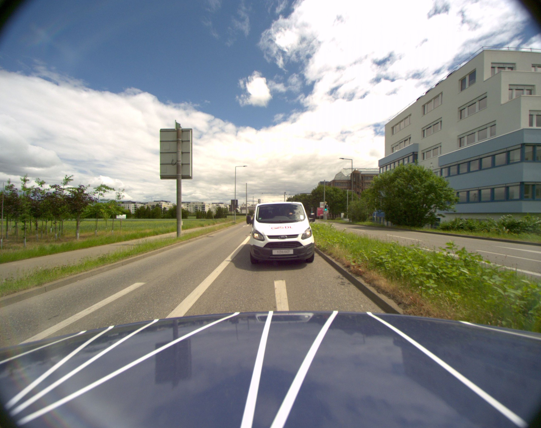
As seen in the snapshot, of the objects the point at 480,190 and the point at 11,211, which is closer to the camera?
the point at 11,211

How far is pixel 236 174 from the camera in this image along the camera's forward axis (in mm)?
34180

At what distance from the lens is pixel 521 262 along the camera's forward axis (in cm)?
598

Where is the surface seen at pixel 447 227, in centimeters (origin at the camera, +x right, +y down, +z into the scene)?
(1723, 128, 1846)

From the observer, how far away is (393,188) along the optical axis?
17.0m

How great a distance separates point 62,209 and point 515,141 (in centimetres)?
4571

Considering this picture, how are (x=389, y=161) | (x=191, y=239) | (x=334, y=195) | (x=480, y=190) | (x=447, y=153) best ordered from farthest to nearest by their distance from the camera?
1. (x=334, y=195)
2. (x=389, y=161)
3. (x=447, y=153)
4. (x=480, y=190)
5. (x=191, y=239)

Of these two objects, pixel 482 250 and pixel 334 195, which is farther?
pixel 334 195

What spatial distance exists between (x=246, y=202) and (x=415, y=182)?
46.5 meters

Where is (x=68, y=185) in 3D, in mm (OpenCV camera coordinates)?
(-20559, -2904, 19599)

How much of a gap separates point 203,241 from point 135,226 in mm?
23929

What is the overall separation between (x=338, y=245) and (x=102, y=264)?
7.84m

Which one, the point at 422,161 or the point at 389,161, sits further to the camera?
the point at 389,161

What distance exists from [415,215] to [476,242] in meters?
7.05

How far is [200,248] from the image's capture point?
9.80 meters

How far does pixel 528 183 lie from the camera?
18.1 m

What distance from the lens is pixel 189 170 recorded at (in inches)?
513

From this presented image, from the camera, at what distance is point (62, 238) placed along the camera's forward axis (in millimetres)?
19558

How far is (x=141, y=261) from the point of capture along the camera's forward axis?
22.8 feet

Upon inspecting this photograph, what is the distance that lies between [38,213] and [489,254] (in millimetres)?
30329

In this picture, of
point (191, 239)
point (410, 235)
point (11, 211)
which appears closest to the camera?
point (191, 239)

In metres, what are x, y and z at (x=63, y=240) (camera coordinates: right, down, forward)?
(-18.41, 2.39, 17.09)

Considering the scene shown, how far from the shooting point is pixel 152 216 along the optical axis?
70.8 metres
